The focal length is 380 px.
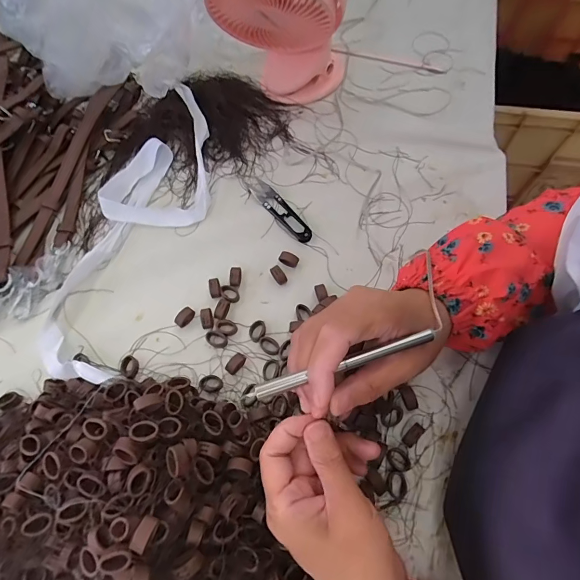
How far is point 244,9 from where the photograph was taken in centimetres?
39.4

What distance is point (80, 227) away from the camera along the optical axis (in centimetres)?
44.2

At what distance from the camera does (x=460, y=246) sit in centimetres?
31.4

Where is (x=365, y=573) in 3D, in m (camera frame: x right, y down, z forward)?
(0.043, 0.161, 0.218)

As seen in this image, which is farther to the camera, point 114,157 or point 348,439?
point 114,157

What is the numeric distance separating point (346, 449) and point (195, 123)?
388 mm

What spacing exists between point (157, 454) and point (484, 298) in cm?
27.1

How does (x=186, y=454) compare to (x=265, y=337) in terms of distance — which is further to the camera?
(x=265, y=337)

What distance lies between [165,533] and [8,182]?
41.0 centimetres

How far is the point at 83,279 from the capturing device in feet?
1.36

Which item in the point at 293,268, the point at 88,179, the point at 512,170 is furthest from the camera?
the point at 512,170

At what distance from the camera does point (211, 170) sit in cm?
46.8

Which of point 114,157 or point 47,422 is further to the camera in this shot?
point 114,157

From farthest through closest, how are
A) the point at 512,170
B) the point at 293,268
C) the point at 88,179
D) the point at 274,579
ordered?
the point at 512,170, the point at 88,179, the point at 293,268, the point at 274,579

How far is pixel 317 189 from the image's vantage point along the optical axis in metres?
0.45

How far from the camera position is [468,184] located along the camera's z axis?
440mm

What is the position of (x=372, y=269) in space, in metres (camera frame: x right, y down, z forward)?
(0.087, -0.022, 0.405)

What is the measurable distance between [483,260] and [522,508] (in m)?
0.17

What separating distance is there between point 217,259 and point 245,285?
0.150ft

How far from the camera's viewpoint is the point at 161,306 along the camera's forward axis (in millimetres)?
401

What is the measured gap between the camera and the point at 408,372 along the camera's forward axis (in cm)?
25.7

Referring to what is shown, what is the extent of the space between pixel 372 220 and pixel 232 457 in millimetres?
281

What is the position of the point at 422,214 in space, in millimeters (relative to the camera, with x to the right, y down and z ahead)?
(149, -85, 430)
